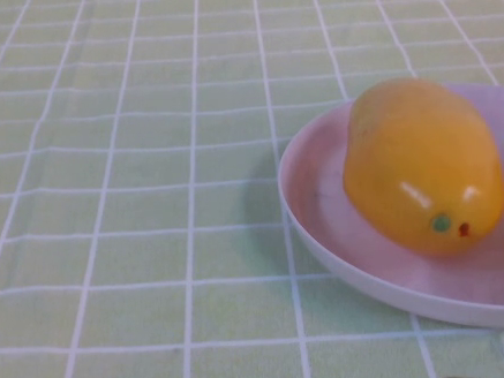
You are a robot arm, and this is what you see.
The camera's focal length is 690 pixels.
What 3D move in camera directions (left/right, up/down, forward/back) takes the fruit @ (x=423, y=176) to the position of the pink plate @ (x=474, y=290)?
Right by 0.028 m, then down by 0.047 m, then forward by 0.021 m.

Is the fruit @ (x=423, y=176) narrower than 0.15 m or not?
Yep.

